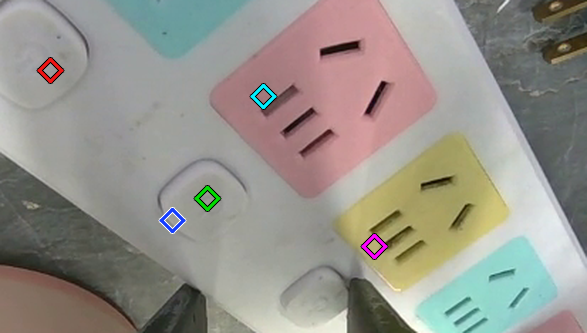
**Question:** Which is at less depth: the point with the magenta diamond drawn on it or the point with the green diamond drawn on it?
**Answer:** The point with the green diamond drawn on it

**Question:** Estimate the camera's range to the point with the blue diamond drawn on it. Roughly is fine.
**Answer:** 12 centimeters

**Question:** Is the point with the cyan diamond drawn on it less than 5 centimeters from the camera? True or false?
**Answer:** False

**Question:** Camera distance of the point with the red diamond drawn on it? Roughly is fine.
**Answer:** 10 centimeters

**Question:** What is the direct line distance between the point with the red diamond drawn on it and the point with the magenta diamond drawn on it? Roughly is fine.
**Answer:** 8 centimeters

